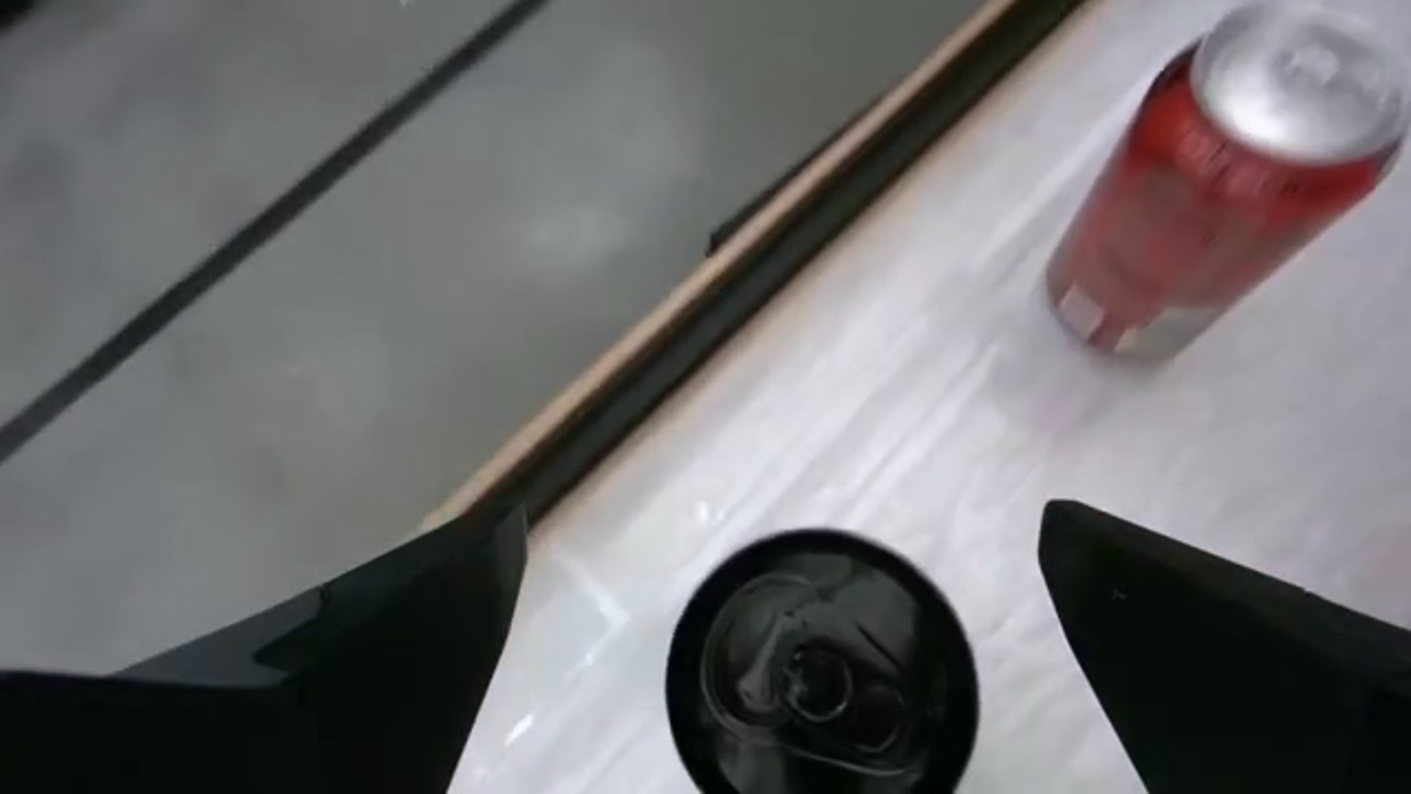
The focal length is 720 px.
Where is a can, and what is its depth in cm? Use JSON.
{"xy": [1266, 133], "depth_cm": 18.5}
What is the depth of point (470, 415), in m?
1.263
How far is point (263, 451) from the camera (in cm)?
130.1
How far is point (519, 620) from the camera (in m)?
0.284
